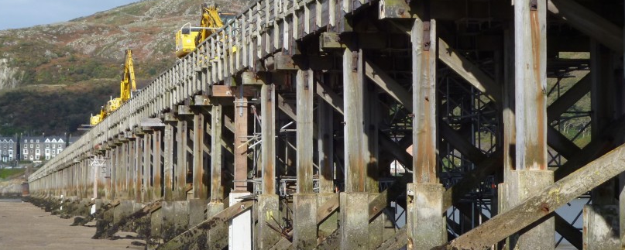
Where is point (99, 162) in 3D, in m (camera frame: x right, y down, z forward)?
(-11.81, 2.06, 65.58)

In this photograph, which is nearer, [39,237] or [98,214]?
[39,237]

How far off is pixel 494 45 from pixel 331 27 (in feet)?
9.03

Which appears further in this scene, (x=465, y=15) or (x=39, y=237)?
(x=39, y=237)

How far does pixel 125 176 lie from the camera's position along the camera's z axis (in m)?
57.4

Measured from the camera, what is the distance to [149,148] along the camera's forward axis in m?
46.9

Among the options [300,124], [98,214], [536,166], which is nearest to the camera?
[536,166]

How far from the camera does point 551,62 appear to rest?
21705mm

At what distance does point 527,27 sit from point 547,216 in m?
2.01

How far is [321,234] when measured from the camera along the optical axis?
2325cm

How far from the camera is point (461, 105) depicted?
2488 centimetres

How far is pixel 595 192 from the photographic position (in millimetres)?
15089

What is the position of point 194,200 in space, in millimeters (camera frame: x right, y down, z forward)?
(-3401, 2179, 33966)

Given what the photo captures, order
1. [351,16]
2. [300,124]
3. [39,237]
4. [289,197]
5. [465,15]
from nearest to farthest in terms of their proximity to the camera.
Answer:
[465,15]
[351,16]
[300,124]
[289,197]
[39,237]

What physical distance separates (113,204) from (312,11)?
94.9ft

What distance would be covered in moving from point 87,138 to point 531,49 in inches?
2595

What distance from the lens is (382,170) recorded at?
83.9 ft

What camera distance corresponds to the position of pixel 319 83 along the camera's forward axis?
2334cm

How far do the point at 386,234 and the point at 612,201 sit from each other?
24.8 ft

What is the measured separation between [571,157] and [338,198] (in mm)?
6876

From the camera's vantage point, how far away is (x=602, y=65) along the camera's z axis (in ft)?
53.1

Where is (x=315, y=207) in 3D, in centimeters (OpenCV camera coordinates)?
(6, 155, 2239)
